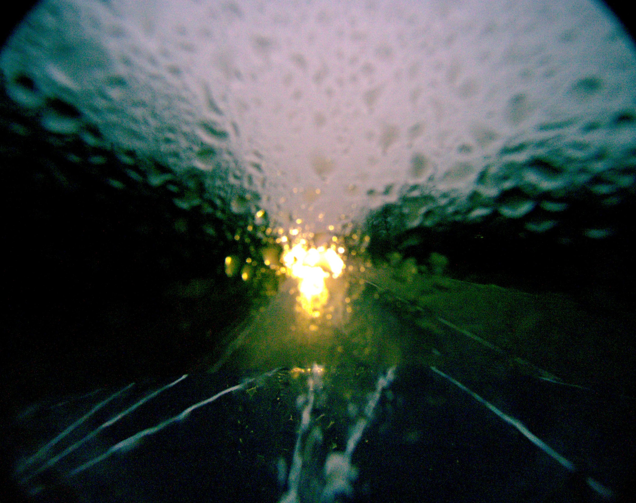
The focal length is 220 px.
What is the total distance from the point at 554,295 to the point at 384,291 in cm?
525

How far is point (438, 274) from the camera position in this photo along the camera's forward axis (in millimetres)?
13477

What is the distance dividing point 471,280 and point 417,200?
3308 cm

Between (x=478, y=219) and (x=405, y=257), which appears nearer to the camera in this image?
(x=478, y=219)

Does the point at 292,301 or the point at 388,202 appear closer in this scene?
the point at 292,301

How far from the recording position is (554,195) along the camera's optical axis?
38.8 feet

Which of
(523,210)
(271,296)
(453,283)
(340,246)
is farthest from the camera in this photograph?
(340,246)

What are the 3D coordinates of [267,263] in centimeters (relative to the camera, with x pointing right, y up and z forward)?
(-731, -140, 3170)

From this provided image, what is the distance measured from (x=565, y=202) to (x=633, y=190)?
2.04 meters

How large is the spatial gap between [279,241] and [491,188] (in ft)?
149

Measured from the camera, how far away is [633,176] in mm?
8773

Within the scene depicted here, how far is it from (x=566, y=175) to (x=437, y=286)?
19501 millimetres

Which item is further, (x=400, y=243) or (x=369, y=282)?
(x=400, y=243)

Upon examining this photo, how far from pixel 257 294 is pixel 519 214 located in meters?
16.2

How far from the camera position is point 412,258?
88.0 ft

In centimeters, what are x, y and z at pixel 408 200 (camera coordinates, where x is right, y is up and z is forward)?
(1649, 986, 4144)

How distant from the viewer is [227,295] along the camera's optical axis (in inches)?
353

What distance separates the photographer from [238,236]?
2395cm

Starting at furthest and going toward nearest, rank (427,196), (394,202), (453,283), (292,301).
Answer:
(394,202)
(427,196)
(453,283)
(292,301)

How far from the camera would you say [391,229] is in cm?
4944

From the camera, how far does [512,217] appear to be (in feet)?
49.5

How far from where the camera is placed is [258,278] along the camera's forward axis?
16.3 meters

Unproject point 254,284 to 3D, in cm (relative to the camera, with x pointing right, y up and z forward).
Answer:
(-339, -161, 1169)
